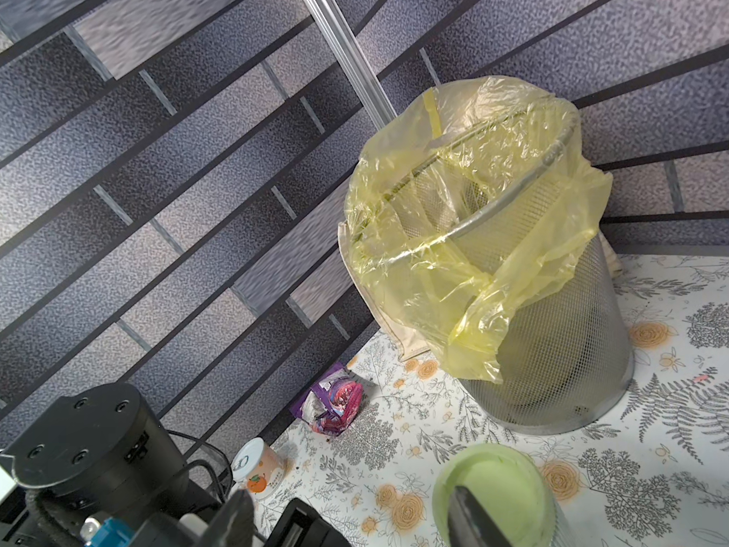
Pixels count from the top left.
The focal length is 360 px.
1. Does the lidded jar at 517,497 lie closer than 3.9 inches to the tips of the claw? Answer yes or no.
no
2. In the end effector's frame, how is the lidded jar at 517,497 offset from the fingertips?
right 4.6 inches, down 5.3 inches, forward 4.1 inches
